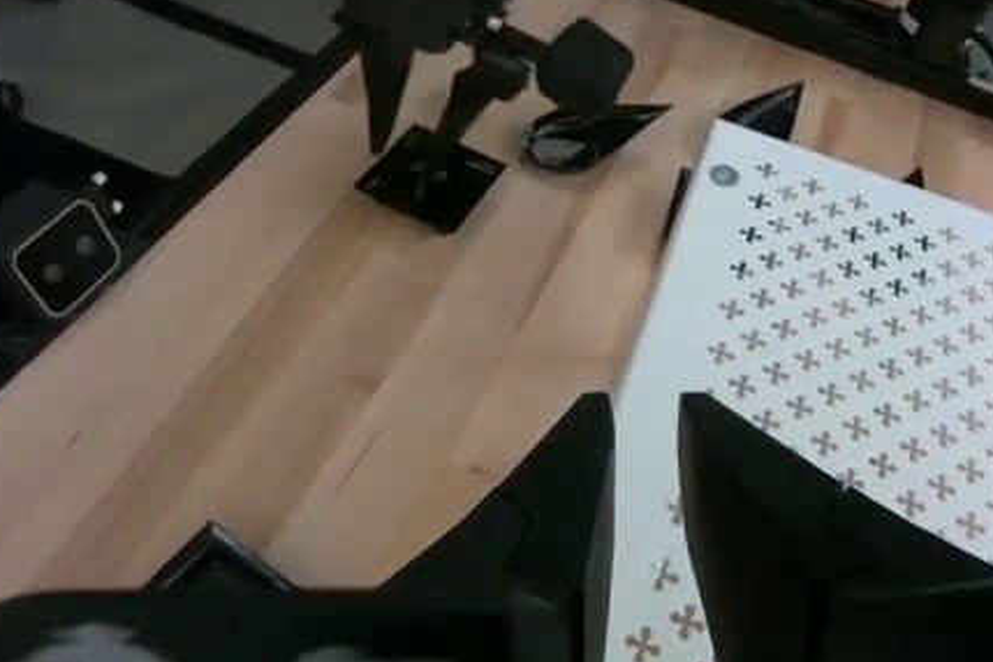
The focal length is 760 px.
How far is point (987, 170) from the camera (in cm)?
52.8
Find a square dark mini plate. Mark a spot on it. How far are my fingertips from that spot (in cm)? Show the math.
Where the fingertips would meet: at (665, 434), depth: about 10.9 cm
Square dark mini plate: at (434, 179), depth: about 42.2 cm
Ahead = object depth - fingertip depth = 42.2 - 10.9 = 31.3 cm
Right of the fingertips: about -9.8 cm
Down from the fingertips: about -8.9 cm
Distance = sqrt(ahead^2 + right^2 + down^2) = sqrt(31.3^2 + (-9.8)^2 + (-8.9)^2) = 34.0 cm
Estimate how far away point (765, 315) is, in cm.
21.7
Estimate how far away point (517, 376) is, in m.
0.368
